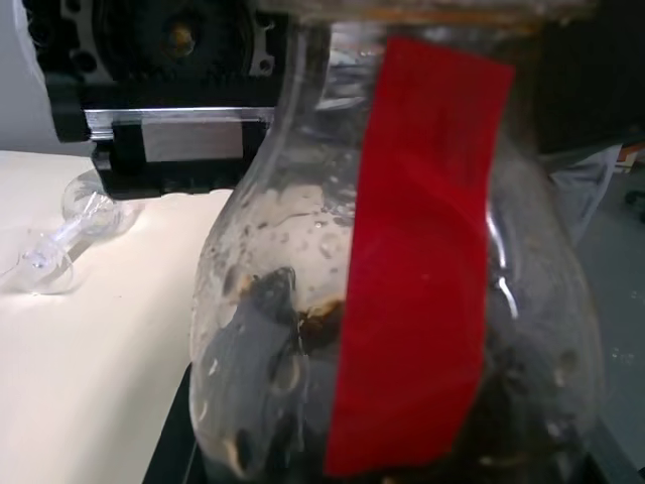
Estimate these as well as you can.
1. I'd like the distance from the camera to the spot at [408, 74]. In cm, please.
Approximately 8cm.
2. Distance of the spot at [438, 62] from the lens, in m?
Approximately 0.08m.
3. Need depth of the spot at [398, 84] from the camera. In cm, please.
Approximately 8cm.
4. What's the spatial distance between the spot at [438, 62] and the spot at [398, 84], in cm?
Approximately 1cm.
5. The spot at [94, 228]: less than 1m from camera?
Yes.
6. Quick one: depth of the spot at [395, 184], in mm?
Approximately 79mm.
